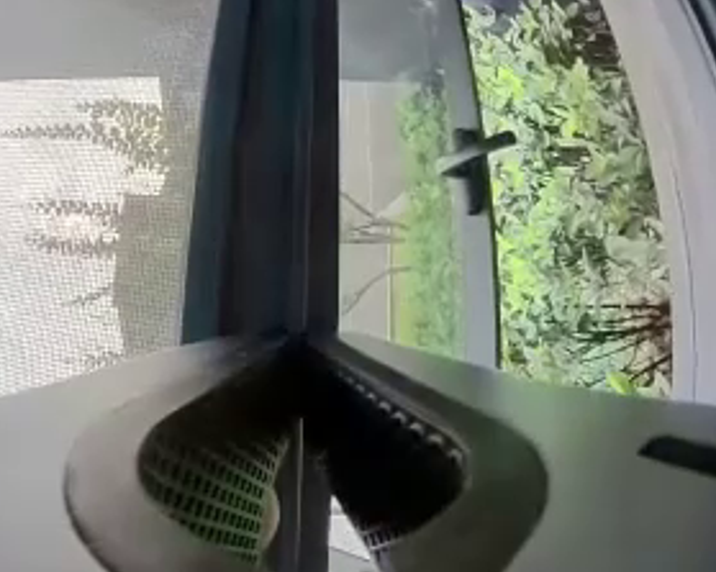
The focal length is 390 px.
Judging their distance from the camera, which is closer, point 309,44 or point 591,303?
point 309,44

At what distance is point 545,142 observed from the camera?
0.549 m

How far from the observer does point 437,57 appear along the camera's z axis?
0.525m

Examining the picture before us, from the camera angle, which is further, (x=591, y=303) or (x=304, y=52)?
(x=591, y=303)

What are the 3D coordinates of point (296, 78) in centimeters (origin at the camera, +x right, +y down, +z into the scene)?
(-1.9, -6.5, 11.0)

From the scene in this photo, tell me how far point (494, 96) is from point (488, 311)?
0.367 meters

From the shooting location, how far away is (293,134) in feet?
0.369

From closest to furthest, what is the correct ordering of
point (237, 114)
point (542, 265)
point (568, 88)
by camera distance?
point (237, 114) < point (568, 88) < point (542, 265)

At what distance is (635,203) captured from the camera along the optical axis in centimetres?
40.8

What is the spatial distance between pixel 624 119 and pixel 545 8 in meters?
0.224

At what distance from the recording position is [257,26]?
10.5 cm

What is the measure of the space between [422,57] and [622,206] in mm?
343

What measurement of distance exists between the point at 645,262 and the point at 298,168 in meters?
0.452

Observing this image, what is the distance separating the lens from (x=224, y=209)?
11.1 cm

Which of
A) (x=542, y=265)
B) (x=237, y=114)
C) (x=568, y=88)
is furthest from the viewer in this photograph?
(x=542, y=265)

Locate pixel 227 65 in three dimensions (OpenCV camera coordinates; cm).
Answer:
(-4.1, -6.8, 10.4)

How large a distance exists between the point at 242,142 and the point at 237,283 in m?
0.043

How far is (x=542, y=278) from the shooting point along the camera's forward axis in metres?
0.588

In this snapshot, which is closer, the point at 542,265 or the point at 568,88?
the point at 568,88

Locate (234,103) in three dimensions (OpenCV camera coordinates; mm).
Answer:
(-38, -55, 106)

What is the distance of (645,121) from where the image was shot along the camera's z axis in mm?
285

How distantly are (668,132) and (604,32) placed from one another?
0.253 meters

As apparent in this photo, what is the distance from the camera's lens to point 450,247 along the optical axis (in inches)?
20.77
